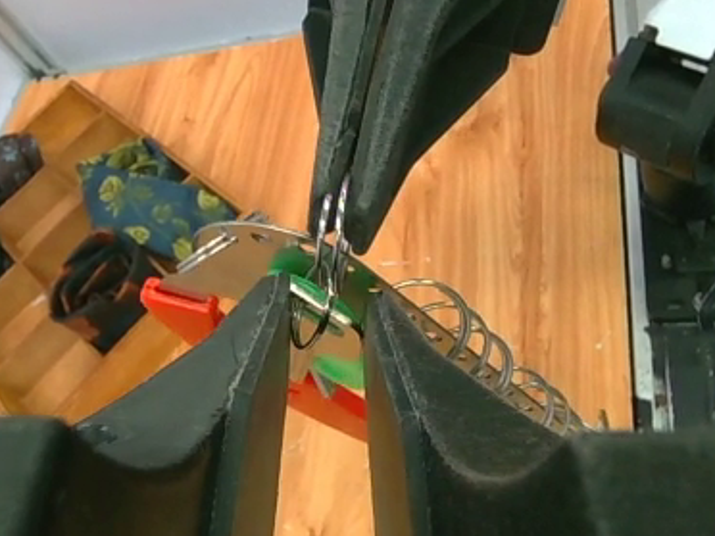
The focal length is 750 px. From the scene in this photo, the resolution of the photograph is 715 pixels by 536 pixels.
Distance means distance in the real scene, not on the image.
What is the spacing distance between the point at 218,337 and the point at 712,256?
1.580 feet

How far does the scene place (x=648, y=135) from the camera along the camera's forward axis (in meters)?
0.441

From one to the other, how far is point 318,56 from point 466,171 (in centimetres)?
46.7

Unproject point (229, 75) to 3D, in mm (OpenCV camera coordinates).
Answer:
(-140, -210, 803)

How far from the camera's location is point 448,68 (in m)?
0.170

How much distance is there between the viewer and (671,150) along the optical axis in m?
0.435

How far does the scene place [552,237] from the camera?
22.64 inches

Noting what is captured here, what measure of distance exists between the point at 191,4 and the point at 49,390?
46.6cm

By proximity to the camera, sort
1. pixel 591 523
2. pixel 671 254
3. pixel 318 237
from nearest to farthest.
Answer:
1. pixel 591 523
2. pixel 318 237
3. pixel 671 254

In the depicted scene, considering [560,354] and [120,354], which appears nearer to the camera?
[560,354]

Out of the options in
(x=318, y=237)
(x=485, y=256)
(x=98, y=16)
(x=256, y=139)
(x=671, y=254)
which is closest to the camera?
(x=318, y=237)

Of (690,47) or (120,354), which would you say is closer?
(690,47)

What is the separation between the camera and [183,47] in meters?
0.915

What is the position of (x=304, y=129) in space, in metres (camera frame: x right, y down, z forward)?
(-0.052, -0.135, 0.722)

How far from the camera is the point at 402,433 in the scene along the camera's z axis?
3.11 inches

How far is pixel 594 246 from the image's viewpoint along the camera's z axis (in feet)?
1.837

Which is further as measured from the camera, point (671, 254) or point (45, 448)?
point (671, 254)

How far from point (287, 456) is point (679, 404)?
10.56 inches

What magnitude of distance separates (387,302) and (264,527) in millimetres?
41

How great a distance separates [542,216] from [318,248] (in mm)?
473

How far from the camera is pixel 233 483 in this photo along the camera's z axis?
0.253 feet

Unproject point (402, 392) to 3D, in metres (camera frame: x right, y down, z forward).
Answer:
(0.005, 0.015, 0.092)

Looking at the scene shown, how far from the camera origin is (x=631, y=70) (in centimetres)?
44.4
